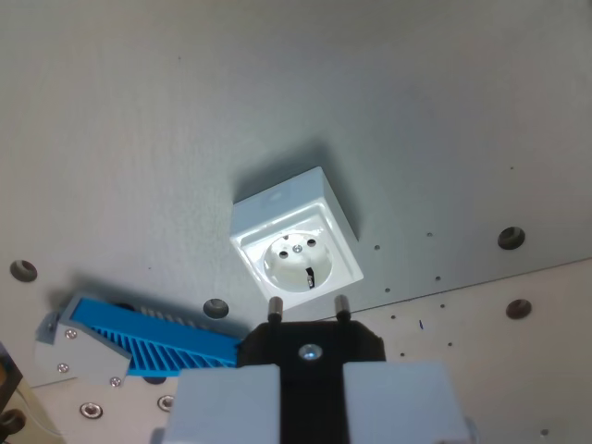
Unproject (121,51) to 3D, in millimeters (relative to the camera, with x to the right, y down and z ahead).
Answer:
(-97, -101, 316)

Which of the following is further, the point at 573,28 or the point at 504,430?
the point at 504,430

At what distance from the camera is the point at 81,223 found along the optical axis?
1.216 feet

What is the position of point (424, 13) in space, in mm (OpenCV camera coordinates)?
(71, -118, 305)

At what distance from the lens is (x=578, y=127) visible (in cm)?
33.9

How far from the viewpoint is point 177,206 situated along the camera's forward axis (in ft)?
1.193

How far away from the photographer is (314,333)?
0.121m

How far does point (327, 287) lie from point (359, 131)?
0.316ft

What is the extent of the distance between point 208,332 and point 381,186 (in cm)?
16.4

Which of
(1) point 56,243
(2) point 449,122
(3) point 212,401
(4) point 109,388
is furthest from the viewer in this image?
(4) point 109,388

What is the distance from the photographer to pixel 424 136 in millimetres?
340

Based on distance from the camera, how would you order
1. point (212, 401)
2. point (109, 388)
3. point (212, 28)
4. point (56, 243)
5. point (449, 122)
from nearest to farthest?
point (212, 401) → point (212, 28) → point (449, 122) → point (56, 243) → point (109, 388)

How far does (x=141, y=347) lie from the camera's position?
38.1 cm

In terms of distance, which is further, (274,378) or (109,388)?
(109,388)

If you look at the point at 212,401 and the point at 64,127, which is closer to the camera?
the point at 212,401

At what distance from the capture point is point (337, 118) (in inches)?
13.15

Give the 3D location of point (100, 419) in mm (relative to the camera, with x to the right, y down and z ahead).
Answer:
(-159, 155, 459)

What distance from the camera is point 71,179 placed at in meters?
0.355

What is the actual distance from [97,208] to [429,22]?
234 millimetres

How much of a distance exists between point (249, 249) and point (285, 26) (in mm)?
127

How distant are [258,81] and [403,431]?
26.1 cm

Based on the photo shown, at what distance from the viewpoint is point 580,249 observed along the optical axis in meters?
0.381

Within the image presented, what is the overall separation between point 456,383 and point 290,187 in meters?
0.218
